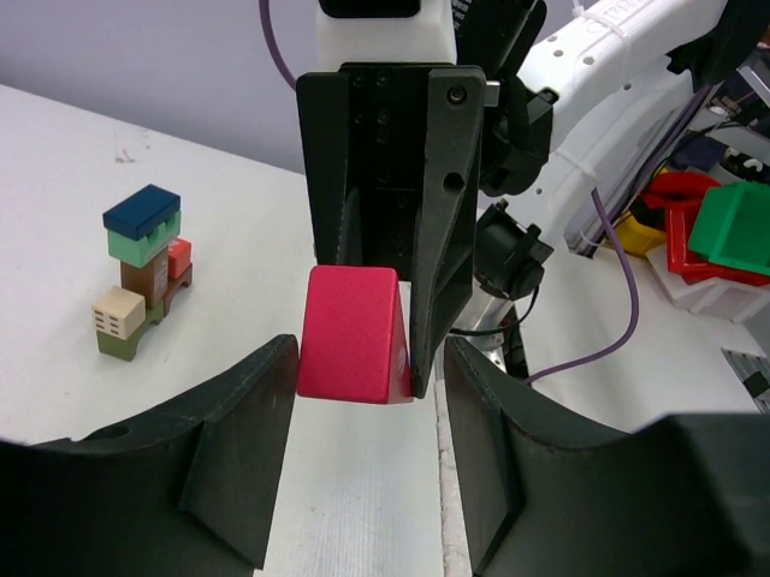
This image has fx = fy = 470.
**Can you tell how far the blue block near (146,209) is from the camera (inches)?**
Around 15 inches

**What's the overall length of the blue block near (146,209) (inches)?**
Around 2 inches

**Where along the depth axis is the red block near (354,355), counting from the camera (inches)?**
Around 6 inches

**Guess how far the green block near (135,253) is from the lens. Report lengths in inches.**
Around 15 inches

